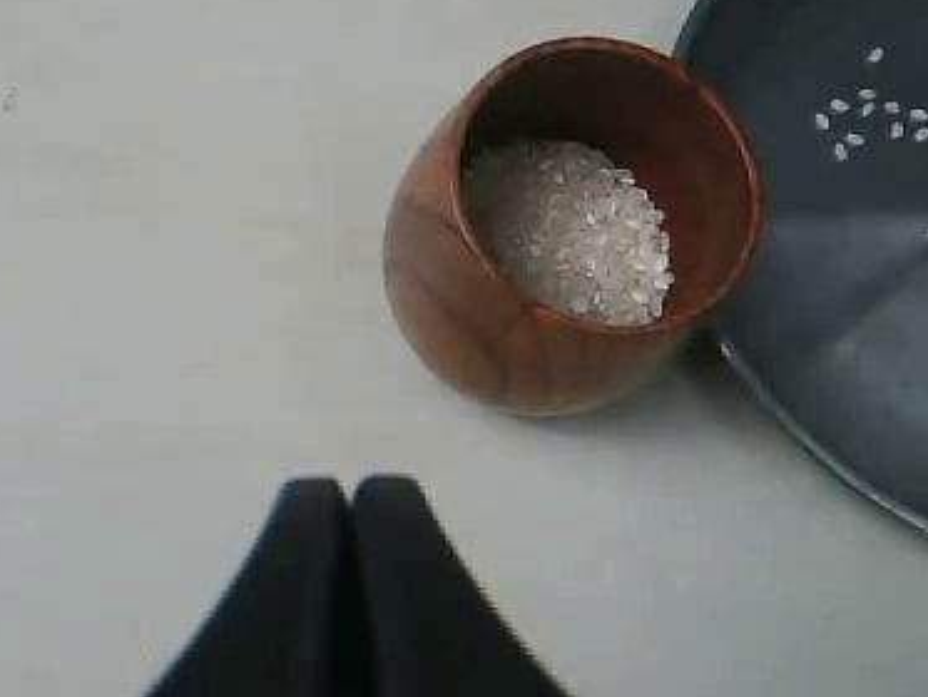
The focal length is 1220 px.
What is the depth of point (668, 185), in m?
0.288
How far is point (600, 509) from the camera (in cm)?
30.5
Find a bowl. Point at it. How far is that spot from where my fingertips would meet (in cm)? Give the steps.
Where the fingertips would meet: pixel (351, 572), depth ≈ 12.0 cm
Bowl: pixel (533, 362), depth ≈ 25.3 cm
Forward = object depth − fingertip depth = 25.3 − 12.0 = 13.3 cm
Right of the fingertips ≈ 4.0 cm
Down from the fingertips ≈ -0.8 cm
Straight-line distance = √(forward² + right² + down²) = √(13.3² + 4.0² + (-0.8)²) = 13.9 cm
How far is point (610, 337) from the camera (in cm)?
23.8
